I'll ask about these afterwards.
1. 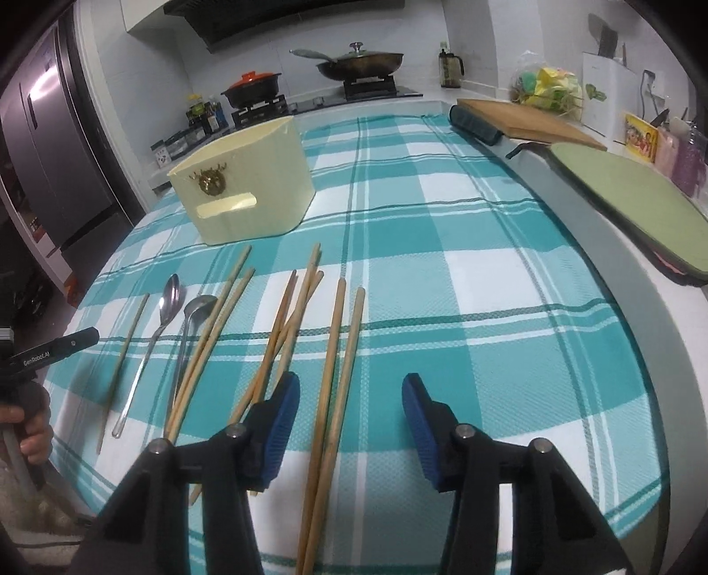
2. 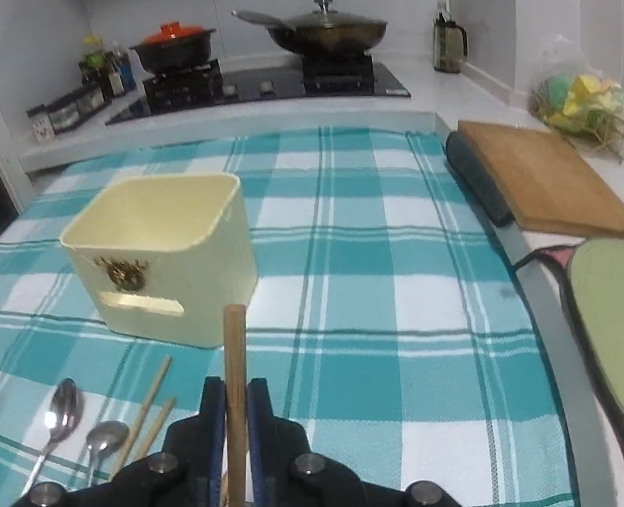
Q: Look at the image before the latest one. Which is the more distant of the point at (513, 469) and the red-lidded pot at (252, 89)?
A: red-lidded pot at (252, 89)
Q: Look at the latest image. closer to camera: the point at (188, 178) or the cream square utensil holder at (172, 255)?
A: cream square utensil holder at (172, 255)
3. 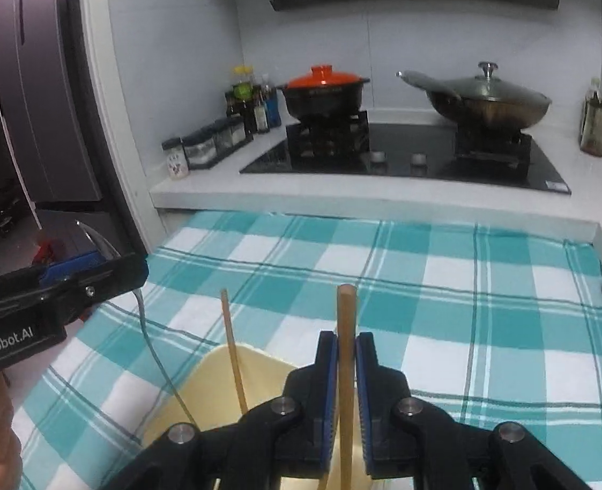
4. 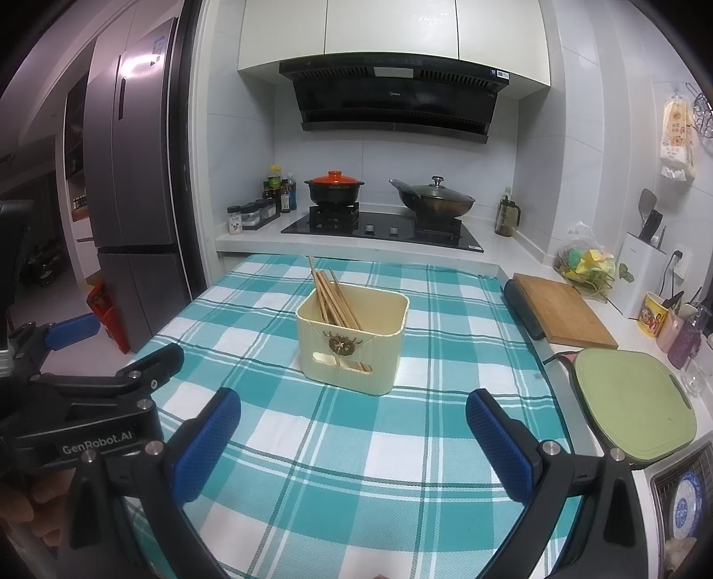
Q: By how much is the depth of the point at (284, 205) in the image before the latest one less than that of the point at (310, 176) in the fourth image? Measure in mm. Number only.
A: 637
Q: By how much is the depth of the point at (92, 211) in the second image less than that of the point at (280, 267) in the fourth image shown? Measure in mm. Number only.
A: 495
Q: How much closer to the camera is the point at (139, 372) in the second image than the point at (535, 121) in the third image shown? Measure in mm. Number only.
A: 234
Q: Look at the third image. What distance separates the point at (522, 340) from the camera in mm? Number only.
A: 325
